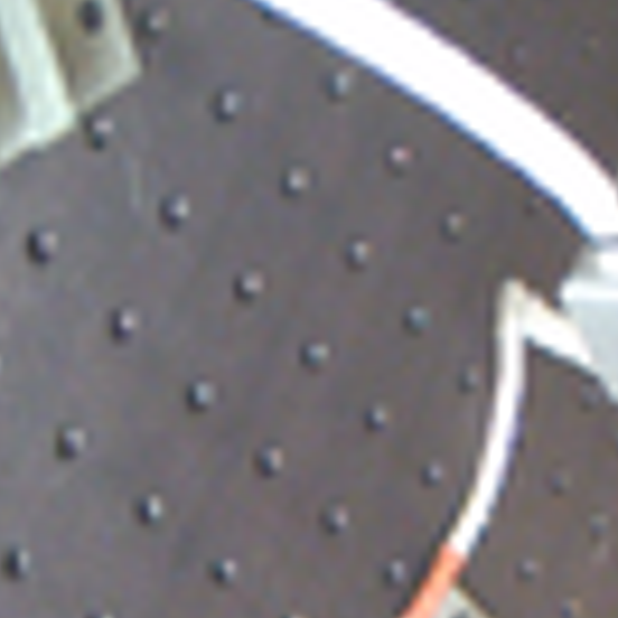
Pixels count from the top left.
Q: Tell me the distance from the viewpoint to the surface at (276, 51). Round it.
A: 10 inches
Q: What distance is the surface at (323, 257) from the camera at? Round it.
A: 11 inches
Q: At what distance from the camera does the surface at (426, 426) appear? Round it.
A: 11 inches
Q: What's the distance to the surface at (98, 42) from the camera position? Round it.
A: 9 inches
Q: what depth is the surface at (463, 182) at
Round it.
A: 12 inches
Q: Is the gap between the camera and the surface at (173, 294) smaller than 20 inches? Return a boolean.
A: true
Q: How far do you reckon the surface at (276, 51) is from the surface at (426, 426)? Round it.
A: 4 inches
